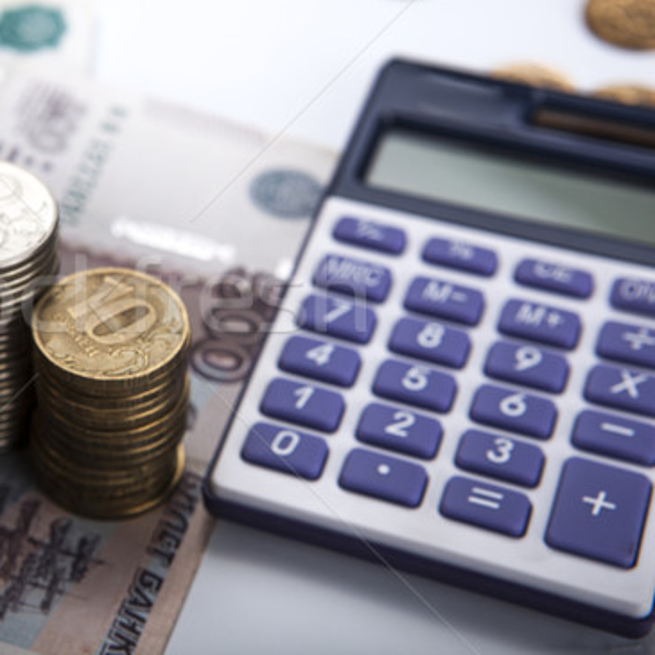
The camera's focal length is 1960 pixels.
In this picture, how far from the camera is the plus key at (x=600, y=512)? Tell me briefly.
The camera is 10.5 in from the plus key at (x=600, y=512).
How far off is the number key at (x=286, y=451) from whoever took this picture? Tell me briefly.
10.7 in from the camera.
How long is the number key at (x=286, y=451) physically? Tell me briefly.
0.5 in or so.
